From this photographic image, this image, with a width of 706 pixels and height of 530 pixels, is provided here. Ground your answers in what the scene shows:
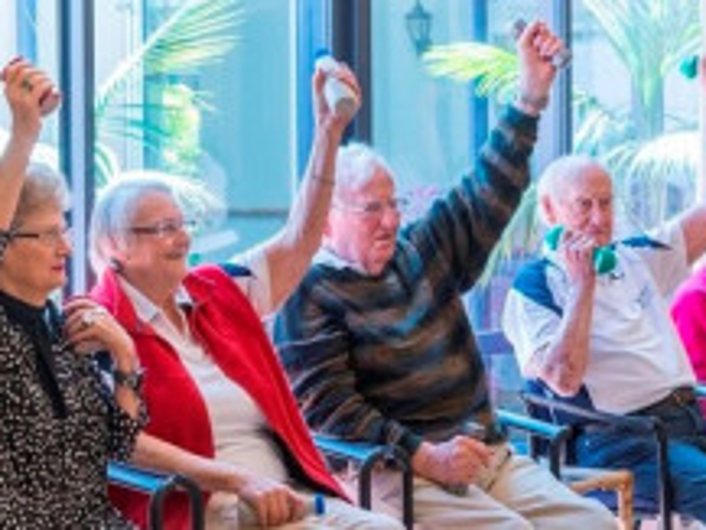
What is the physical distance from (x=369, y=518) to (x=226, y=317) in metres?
0.44

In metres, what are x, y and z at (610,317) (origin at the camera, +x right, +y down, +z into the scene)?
(0.53, 0.11, 4.94)

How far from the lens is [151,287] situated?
12.9 feet

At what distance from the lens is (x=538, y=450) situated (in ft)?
16.3

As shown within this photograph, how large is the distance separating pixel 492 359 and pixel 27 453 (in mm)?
2652

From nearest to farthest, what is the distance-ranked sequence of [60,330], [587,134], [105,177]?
1. [60,330]
2. [105,177]
3. [587,134]

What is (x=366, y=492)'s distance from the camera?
13.5ft

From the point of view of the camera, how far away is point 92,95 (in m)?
5.18

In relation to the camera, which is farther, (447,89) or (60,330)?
(447,89)

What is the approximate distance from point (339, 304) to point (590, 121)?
2.05m

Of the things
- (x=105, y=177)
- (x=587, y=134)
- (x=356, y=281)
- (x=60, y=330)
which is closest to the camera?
(x=60, y=330)

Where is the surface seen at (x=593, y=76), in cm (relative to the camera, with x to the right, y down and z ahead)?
(64, -50, 630)

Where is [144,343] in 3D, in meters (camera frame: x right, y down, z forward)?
(-0.34, 0.13, 3.90)

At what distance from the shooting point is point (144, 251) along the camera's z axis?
391 centimetres

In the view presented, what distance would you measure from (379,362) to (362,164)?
37cm

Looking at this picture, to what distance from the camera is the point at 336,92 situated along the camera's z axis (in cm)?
424

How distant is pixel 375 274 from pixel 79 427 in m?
0.99

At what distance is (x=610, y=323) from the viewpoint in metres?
4.92

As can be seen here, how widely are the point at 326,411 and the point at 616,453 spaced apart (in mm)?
772

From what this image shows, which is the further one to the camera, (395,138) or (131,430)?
(395,138)

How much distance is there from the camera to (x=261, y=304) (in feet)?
14.0

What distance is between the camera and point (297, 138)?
5932 millimetres
